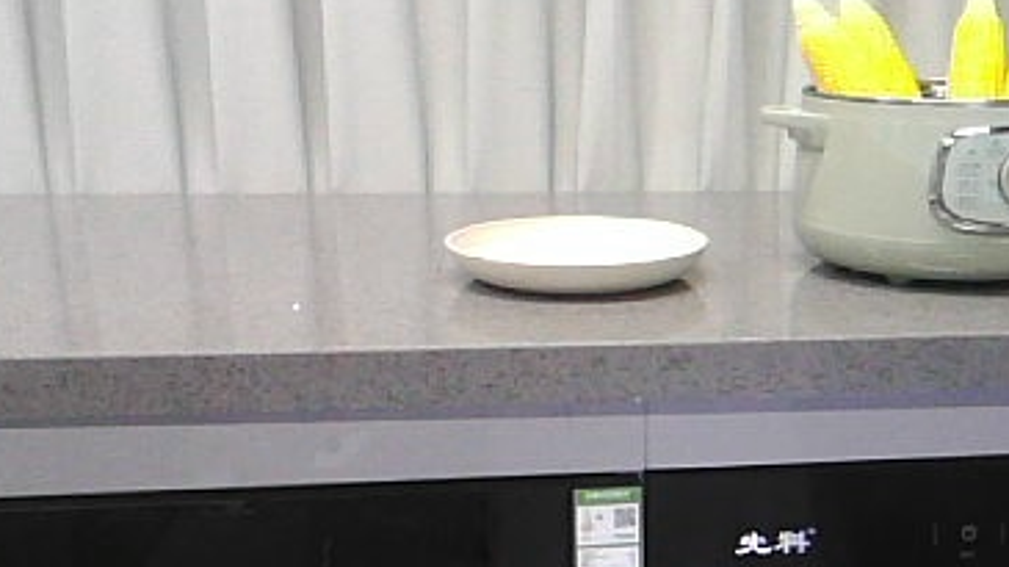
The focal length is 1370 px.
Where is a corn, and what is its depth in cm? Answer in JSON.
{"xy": [979, 40], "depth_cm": 110.7}
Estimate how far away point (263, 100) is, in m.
1.39
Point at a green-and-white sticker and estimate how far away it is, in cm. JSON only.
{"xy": [606, 513], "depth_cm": 88.9}
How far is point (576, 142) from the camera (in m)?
1.45
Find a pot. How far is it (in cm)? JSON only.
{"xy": [930, 186], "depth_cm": 95.1}
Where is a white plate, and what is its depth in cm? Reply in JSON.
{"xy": [521, 264], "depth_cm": 94.1}
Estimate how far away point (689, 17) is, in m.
1.42
